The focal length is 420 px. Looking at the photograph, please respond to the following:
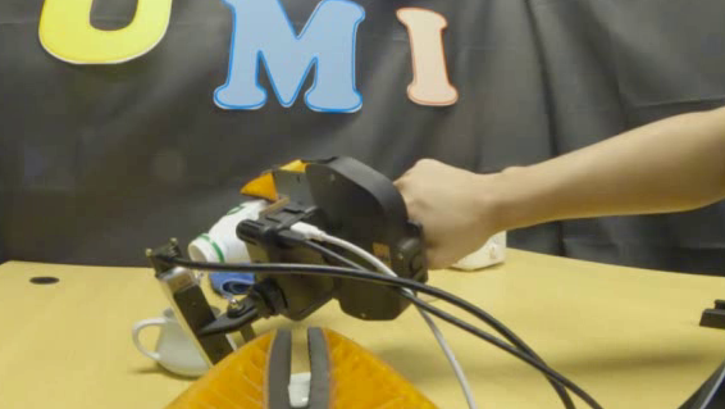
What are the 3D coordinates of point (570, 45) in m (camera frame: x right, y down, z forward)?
(0.615, -0.481, 0.993)

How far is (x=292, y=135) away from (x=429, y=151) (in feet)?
1.204

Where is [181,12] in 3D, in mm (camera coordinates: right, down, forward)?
(-395, -481, 763)

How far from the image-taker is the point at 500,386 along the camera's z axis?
1.245 ft

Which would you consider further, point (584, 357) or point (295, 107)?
point (295, 107)

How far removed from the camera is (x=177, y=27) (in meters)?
0.762

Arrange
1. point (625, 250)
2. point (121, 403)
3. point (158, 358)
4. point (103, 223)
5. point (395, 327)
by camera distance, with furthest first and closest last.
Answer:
1. point (625, 250)
2. point (103, 223)
3. point (395, 327)
4. point (158, 358)
5. point (121, 403)

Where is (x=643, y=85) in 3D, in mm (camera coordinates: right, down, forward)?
(750, -310, 848)

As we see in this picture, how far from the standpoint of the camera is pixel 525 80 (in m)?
1.082

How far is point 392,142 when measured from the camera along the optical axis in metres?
1.009

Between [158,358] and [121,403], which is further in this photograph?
[158,358]

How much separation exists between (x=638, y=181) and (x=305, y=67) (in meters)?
0.790

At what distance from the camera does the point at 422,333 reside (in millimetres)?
526

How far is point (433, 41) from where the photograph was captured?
3.462 feet

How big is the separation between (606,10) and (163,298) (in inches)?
51.90

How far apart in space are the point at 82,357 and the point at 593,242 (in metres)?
1.091

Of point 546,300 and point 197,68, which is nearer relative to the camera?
point 546,300

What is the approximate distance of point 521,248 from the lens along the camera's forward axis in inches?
42.87

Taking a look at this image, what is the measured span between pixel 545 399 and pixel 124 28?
101.9 centimetres

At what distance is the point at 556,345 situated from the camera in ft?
1.495

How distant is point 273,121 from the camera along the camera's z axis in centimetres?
87.7

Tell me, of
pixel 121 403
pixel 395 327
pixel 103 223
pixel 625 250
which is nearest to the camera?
pixel 121 403

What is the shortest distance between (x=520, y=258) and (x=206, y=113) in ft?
2.610
